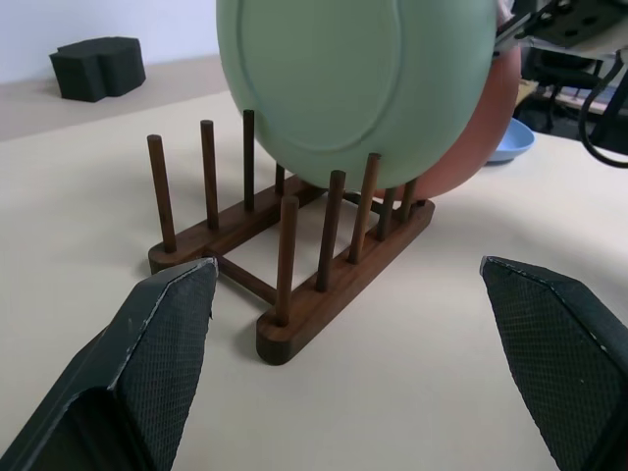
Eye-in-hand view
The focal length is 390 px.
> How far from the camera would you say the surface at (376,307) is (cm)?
24.7 cm.
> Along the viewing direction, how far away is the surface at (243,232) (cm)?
29.4 cm.
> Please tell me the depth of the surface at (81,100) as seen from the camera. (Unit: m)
0.523 m.
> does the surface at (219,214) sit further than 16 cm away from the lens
Yep.
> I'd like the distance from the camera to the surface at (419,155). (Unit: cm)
22.8 cm.
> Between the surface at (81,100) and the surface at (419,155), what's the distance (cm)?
49.9 cm.
